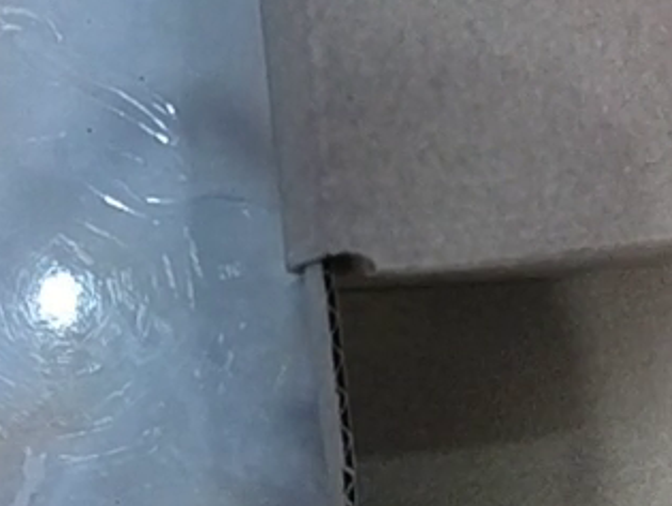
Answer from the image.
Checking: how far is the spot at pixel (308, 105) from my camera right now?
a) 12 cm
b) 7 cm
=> b
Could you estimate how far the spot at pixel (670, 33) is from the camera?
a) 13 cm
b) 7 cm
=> b
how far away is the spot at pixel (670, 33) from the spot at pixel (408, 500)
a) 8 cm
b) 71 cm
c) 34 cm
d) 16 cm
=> a
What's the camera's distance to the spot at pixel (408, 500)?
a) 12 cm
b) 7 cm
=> a
